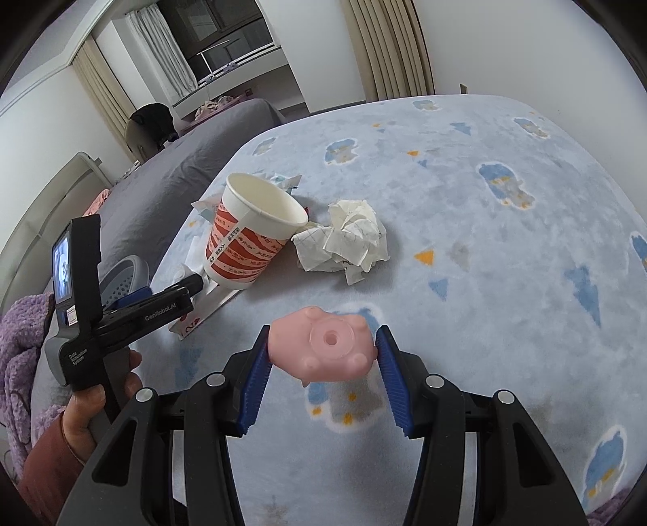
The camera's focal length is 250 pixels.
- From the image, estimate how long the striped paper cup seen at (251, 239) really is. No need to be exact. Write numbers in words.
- Ten centimetres
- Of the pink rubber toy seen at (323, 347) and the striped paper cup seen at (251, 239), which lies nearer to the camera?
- The pink rubber toy
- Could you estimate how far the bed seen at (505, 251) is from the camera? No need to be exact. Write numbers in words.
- Sixteen centimetres
